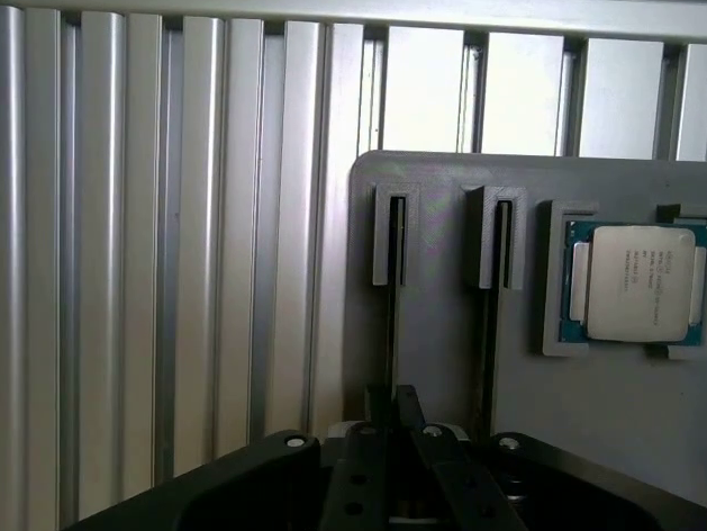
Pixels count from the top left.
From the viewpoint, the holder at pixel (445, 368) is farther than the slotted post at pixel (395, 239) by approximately 2.3 cm.
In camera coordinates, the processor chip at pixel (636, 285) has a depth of 15.8 cm.
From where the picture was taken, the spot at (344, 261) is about 17.7 cm away.
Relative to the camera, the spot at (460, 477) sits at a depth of 8.5 cm.
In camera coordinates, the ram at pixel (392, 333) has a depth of 16.3 cm.
